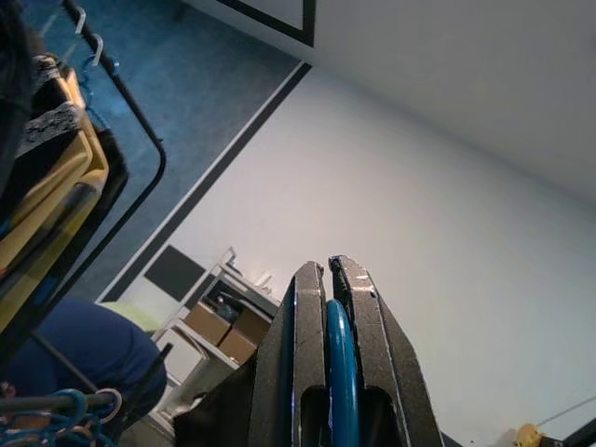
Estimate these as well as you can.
For this image, determine the depth of the spot at pixel (363,333). Answer in inches. Reply in plain English.
Answer: 3.0 inches.
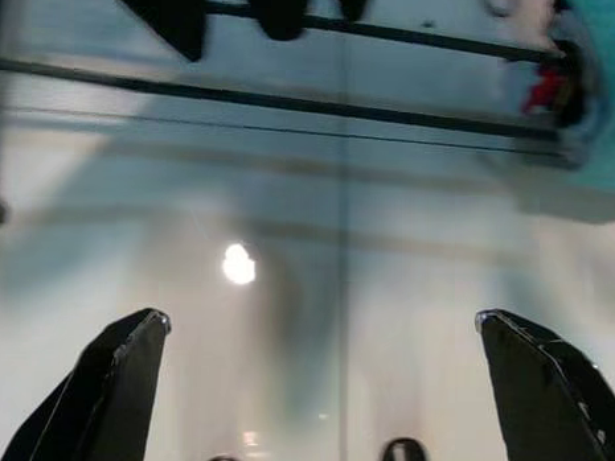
For this image, determine the depth of the floor @ (261,208). Answer in inches. Reply in plain English.
Answer: 29.0 inches.
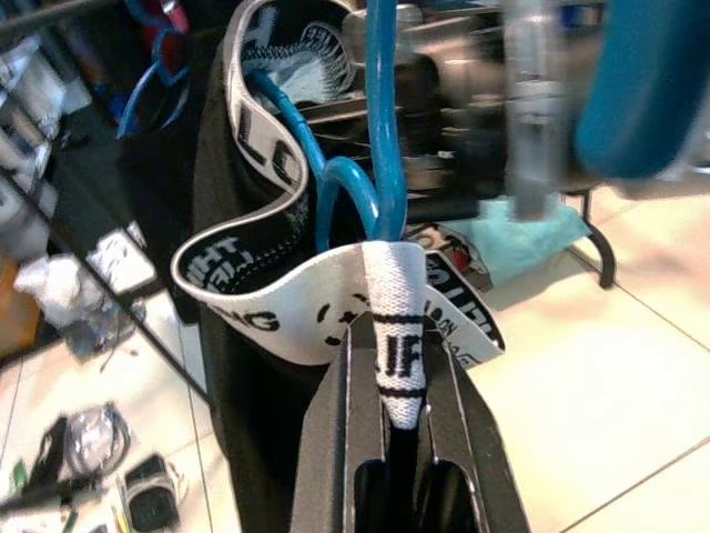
For this image, determine the depth of the spot at pixel (656,390). Answer in inches. Reply in plain English.
Answer: 36.1 inches.
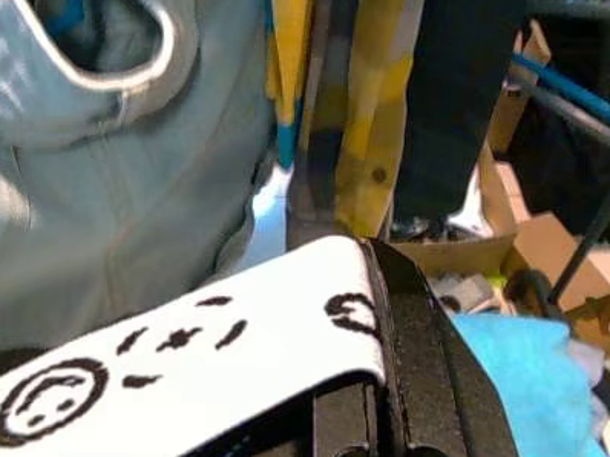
For this image, determine the depth of the spot at pixel (172,243). Answer in inches. Reply in plain English.
Answer: 15.6 inches.
